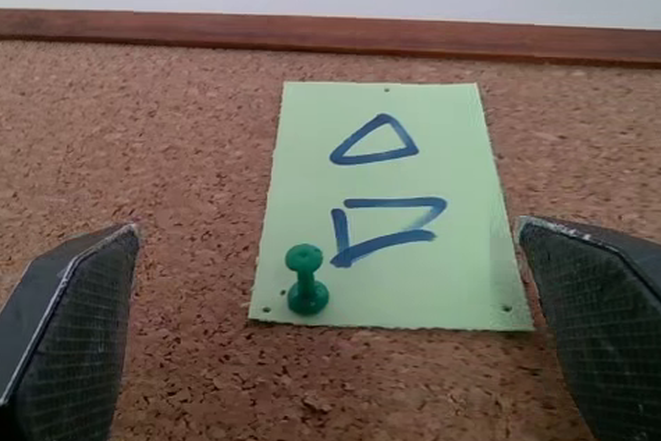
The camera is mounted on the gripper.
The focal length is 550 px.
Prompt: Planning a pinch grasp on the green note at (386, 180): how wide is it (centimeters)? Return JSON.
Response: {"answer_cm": 5.7}

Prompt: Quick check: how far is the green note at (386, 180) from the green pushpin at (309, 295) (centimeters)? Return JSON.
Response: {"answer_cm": 4.2}

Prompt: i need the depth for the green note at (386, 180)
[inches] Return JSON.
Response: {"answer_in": 5.5}

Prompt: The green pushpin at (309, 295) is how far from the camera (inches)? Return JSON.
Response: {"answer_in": 4.5}

